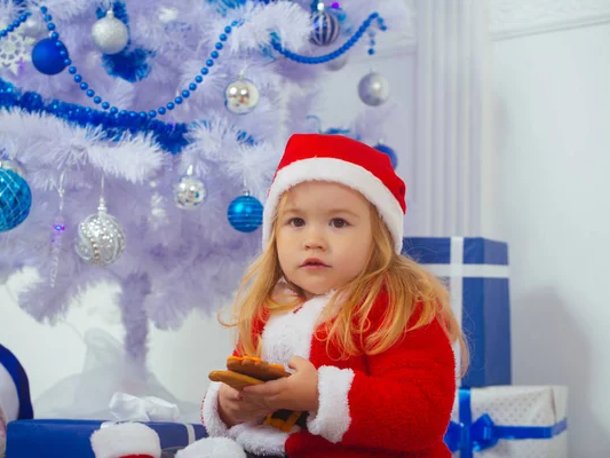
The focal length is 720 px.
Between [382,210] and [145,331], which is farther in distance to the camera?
[145,331]

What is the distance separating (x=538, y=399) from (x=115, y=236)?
0.95 m

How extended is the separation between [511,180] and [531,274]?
0.27 metres

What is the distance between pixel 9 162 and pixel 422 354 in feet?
3.09

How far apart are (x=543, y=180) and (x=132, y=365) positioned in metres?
1.19

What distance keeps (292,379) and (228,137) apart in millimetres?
744

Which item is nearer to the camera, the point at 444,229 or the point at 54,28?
the point at 54,28

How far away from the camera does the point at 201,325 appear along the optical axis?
7.42 feet

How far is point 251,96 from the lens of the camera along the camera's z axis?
4.75ft

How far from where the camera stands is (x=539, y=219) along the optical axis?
6.46 ft

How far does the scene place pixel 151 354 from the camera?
7.56ft

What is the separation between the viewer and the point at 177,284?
166cm

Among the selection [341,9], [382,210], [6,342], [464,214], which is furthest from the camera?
[6,342]

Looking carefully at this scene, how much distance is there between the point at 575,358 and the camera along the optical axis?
188 centimetres

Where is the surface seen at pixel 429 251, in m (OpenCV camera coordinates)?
(0.28, 0.05, 1.61)

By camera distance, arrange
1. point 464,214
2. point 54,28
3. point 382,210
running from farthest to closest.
point 464,214 > point 54,28 > point 382,210

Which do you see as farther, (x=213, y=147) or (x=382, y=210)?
(x=213, y=147)

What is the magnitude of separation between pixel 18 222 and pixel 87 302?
37.7 inches

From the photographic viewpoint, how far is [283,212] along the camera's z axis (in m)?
1.05

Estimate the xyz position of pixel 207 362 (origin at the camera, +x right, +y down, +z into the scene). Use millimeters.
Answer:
(-306, 420, 2262)

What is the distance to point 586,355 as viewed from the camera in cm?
186

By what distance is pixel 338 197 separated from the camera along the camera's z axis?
100 cm

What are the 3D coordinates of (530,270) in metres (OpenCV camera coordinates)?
(0.62, 0.12, 1.97)
